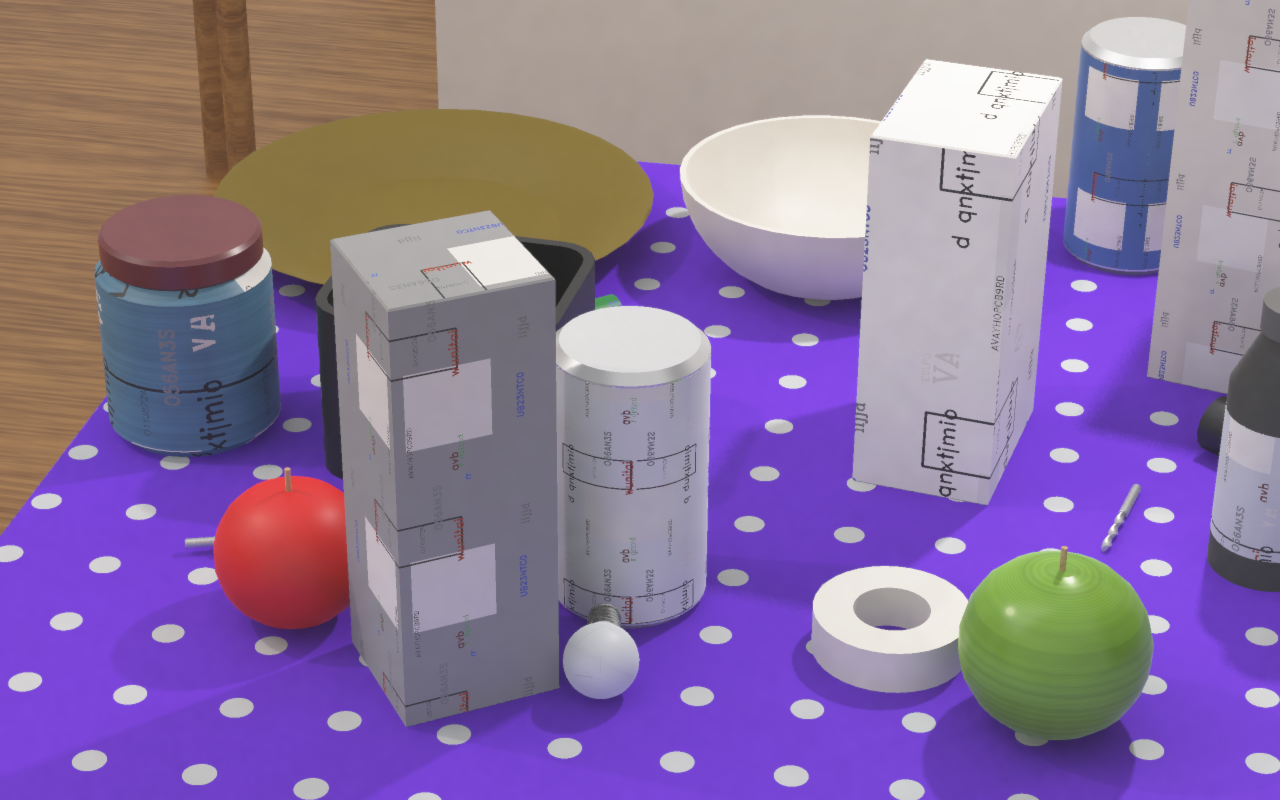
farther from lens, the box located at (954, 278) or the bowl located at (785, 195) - The bowl.
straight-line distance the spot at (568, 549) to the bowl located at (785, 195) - 39.9 cm.
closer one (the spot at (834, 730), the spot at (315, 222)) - The spot at (834, 730).
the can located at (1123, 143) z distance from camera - 138.7 cm.
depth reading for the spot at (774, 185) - 146.5 cm.
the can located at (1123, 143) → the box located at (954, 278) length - 25.4 cm.
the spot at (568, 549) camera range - 112.3 cm.
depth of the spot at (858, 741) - 106.5 cm.
